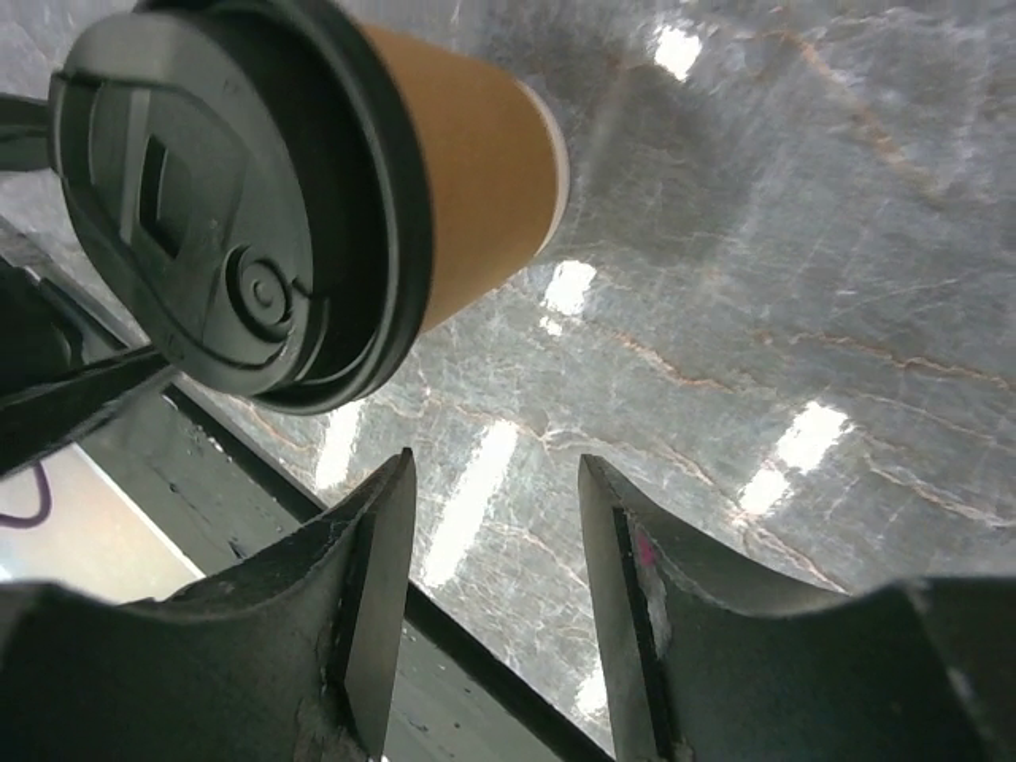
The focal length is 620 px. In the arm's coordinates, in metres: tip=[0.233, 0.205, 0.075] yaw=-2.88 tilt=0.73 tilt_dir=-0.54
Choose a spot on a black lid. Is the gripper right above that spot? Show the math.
Black lid: pixel (238, 159)
Going straight down, the gripper lands at: (605, 384)
Offset right in the image: about -0.024 m
Offset up in the image: about 0.072 m
Image right, in the arm's axes = (cos(yaw), sin(yaw)) = (cos(-2.88), sin(-2.88)) = (-0.966, -0.259)
Image up, in the arm's axes = (-sin(yaw), cos(yaw)) = (0.259, -0.966)
Move = offset right * image right + offset up * image up = -0.024 * (-0.966, -0.259) + 0.072 * (0.259, -0.966) = (0.042, -0.063) m
New position = tip + move = (0.233, 0.205) + (0.042, -0.063) = (0.275, 0.142) m
Distance to move = sqrt(0.042^2 + (-0.063)^2) = 0.076 m
Lined up (within 0.02 m)? 0.076 >= 0.02, so no
